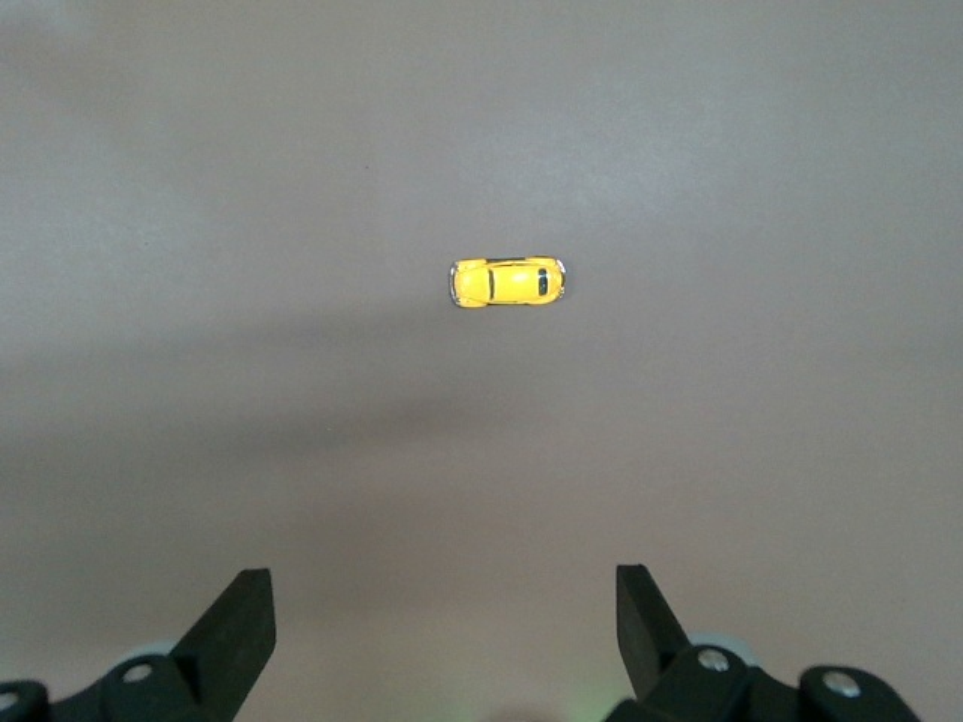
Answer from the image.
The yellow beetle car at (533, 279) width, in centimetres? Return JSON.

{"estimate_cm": 4.5}

